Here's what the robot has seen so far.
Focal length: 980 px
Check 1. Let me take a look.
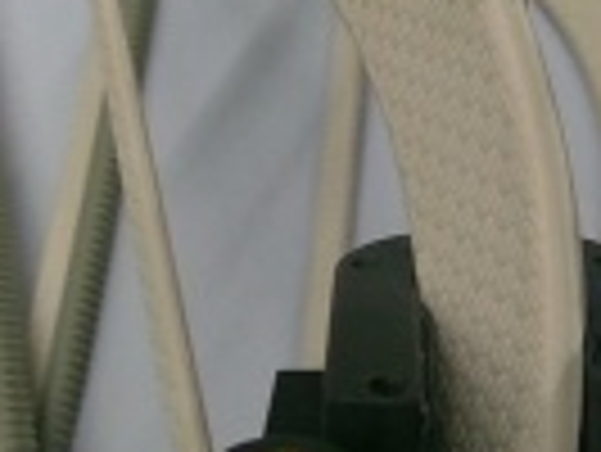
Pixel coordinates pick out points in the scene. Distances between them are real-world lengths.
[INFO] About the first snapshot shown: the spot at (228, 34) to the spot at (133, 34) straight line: 2 centimetres
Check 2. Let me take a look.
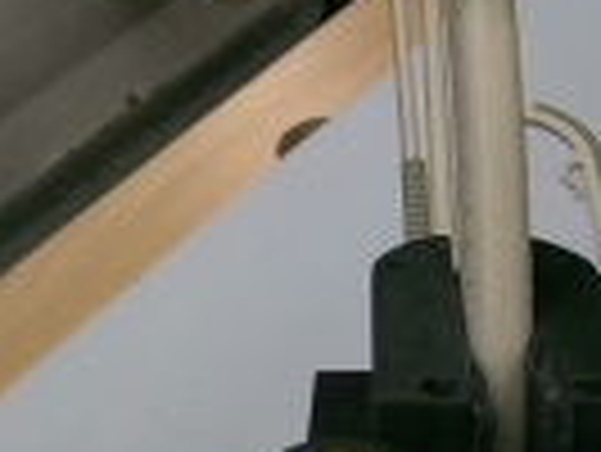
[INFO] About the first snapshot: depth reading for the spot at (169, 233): 19 centimetres
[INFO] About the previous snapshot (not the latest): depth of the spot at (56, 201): 20 centimetres
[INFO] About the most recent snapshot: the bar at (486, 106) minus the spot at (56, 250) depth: -50 centimetres
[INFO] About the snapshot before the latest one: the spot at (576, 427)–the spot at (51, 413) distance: 12 centimetres
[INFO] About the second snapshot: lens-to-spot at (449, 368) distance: 8 centimetres
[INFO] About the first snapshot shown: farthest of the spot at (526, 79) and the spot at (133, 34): the spot at (133, 34)
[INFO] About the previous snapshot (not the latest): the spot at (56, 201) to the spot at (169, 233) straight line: 3 centimetres
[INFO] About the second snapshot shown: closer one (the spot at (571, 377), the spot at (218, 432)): the spot at (571, 377)
